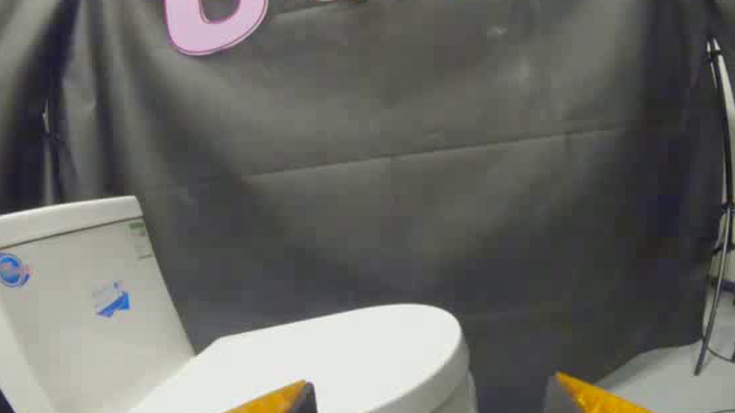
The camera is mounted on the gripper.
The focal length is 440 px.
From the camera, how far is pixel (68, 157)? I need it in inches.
About 33.3 inches
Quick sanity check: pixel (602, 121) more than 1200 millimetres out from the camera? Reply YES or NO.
NO
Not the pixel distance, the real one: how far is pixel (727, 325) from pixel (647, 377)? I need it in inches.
About 15.3 inches
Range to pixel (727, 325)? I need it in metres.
About 0.967 metres
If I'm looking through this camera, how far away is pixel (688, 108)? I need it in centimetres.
About 79.6 centimetres
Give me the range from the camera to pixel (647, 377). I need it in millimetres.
About 906 millimetres
